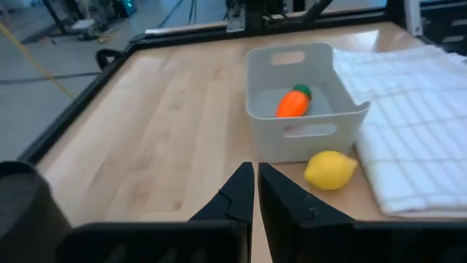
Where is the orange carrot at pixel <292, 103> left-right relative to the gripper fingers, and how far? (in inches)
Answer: right by 2.8in
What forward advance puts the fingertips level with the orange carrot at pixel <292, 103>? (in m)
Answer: about 0.241m
